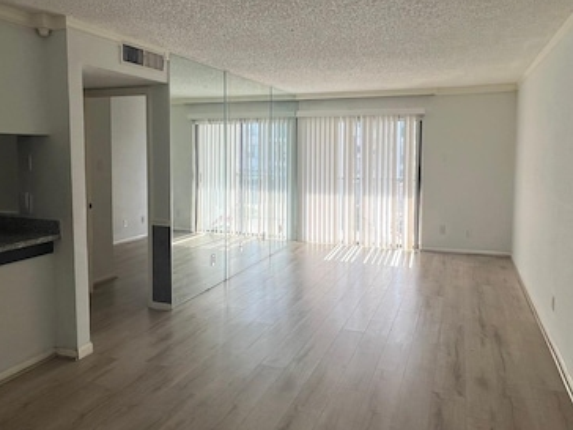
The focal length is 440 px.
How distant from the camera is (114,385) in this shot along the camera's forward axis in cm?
295

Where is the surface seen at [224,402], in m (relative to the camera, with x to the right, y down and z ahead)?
(-0.38, 1.13, 2.76)

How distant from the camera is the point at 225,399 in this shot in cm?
279

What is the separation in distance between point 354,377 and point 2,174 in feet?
9.72

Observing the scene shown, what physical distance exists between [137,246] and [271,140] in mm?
2774

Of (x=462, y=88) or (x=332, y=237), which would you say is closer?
(x=462, y=88)

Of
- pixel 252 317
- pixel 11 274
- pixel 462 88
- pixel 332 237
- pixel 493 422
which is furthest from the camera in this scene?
pixel 332 237

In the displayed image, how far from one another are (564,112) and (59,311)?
401cm

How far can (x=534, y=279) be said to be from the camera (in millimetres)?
4297

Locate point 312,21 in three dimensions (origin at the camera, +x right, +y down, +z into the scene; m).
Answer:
(0.19, -1.39, 3.02)

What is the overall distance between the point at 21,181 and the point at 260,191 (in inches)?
135

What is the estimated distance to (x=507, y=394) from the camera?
285 cm

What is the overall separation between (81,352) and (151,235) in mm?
1235

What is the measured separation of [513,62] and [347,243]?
3690 millimetres

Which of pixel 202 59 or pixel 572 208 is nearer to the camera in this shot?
pixel 572 208

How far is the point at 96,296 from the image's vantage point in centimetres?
469

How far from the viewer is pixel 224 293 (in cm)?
482

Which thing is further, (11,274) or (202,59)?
(202,59)

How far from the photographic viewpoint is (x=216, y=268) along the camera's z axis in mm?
5195

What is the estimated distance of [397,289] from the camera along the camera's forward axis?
4.93 metres

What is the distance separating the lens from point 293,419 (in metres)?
2.58

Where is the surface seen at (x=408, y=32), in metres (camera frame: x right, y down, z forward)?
(0.95, -1.43, 3.29)

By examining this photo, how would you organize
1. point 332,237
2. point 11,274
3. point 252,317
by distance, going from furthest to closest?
point 332,237
point 252,317
point 11,274
